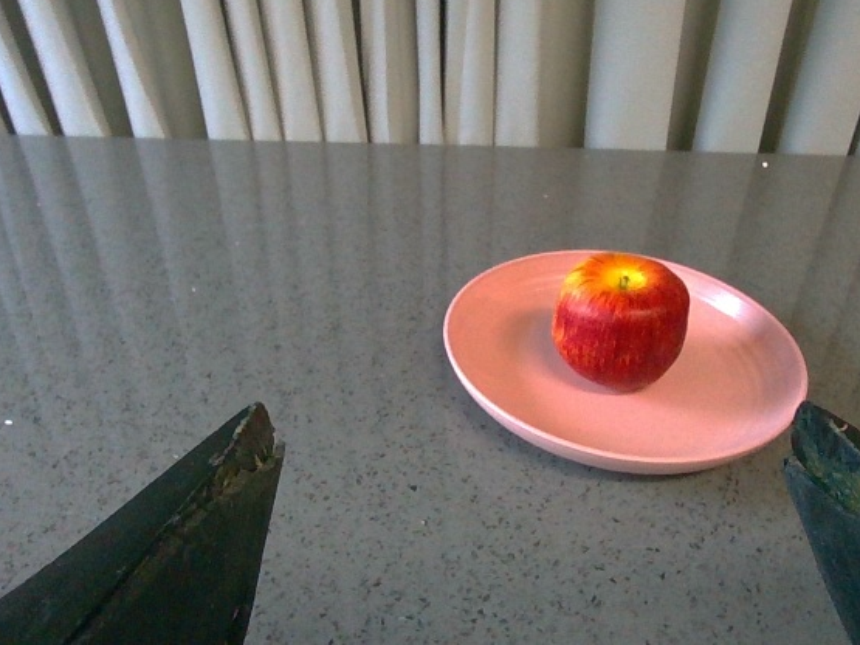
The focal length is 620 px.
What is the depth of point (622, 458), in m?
0.264
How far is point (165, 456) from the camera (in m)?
0.294
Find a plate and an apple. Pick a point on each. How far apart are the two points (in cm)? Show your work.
Plate: pixel (730, 396), depth ≈ 32.9 cm
Apple: pixel (623, 304), depth ≈ 30.4 cm
Offset in the image plane ≈ 8.1 cm
Depth offset = 32.9 - 30.4 = 2.5 cm
Straight-line distance = sqrt(offset in the image plane^2 + depth offset^2) = sqrt(8.1^2 + 2.5^2) = 8.5 cm
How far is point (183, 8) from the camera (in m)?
0.654
